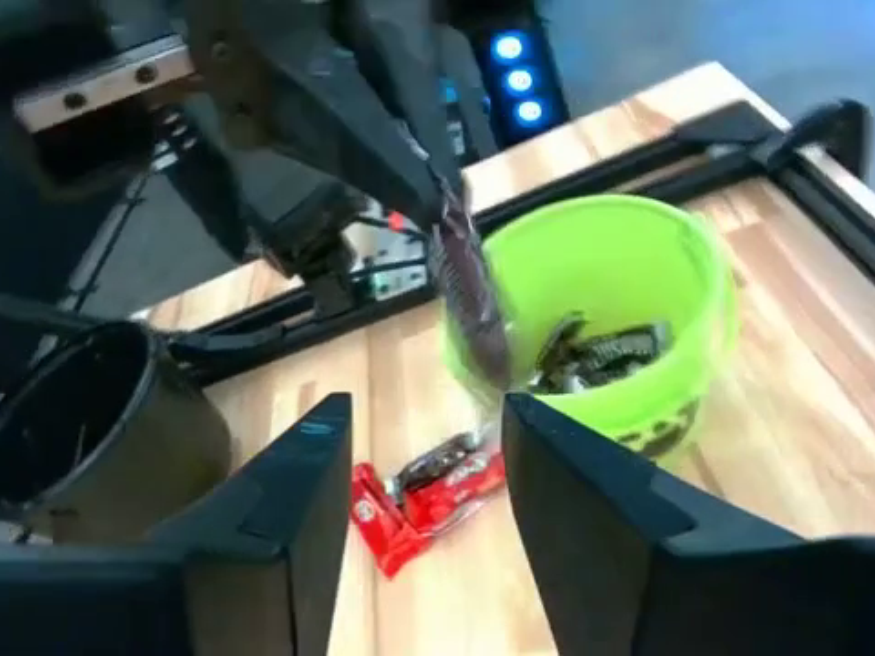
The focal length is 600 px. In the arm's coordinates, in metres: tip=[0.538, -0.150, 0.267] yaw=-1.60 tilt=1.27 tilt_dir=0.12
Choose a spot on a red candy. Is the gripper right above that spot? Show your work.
Red candy: pixel (425, 491)
Going straight down, the gripper lands: below the picture
Error right in the picture ≈ -0.093 m
Error up in the picture ≈ 0.164 m
Picture right, in the arm's axes = (cos(yaw), sin(yaw)) = (cos(-1.60), sin(-1.60)) = (-0.029, -1.000)
Picture up, in the arm's axes = (-sin(yaw), cos(yaw)) = (1.000, -0.029)
Move = error right × picture right + error up × picture up = -0.093 × (-0.029, -1.000) + 0.164 × (1.000, -0.029) = (0.167, 0.088) m
Goal = tip + move = (0.538, -0.150) + (0.167, 0.088) = (0.705, -0.062) m
Distance to move = √(0.167² + 0.088²) = 0.189 m
Lined up (within 0.02 m)? 0.189 ≥ 0.02, so no
